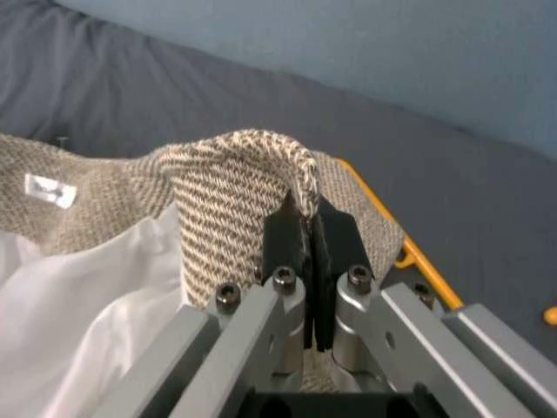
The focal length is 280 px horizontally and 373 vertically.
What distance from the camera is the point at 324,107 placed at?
0.414m

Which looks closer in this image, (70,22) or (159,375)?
(159,375)

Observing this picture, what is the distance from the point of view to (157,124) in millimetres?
401

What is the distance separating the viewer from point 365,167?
35.5 cm

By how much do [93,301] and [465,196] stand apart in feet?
1.246

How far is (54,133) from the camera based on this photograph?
401 mm

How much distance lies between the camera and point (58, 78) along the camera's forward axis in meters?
0.455

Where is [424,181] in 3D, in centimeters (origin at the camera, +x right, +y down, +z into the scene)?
(18.0, -2.6, 34.0)

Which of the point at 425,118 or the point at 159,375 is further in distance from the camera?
the point at 425,118

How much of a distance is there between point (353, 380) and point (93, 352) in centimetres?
17.0

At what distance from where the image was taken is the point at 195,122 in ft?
1.319

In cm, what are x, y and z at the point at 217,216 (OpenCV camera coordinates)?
(-2.9, 0.2, 14.0)

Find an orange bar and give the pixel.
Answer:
(382, 210)

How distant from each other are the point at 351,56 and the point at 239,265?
343 mm

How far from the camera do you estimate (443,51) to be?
34.8 cm

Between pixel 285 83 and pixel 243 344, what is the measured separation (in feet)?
1.383

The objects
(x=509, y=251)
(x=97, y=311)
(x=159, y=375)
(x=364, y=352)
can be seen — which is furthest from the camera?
(x=509, y=251)

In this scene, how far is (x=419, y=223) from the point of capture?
314 mm
